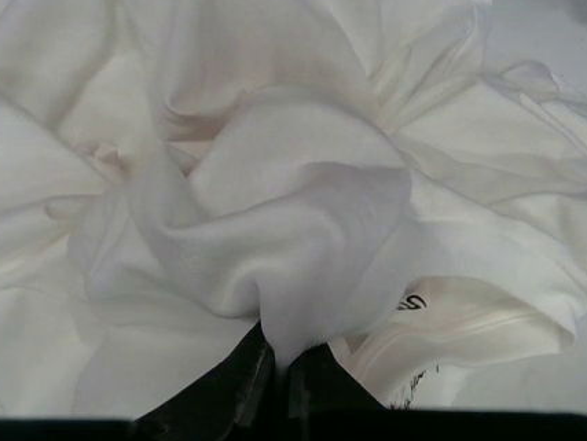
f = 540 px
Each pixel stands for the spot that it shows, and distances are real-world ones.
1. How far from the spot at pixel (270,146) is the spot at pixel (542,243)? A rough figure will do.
~125 millimeters.
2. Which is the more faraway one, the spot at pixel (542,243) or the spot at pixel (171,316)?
The spot at pixel (542,243).
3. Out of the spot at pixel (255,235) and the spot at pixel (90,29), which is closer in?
The spot at pixel (255,235).
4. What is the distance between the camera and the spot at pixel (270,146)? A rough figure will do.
~197 millimeters.
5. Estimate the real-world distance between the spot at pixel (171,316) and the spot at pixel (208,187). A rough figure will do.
~49 millimeters.
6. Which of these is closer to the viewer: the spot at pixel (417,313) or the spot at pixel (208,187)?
The spot at pixel (208,187).
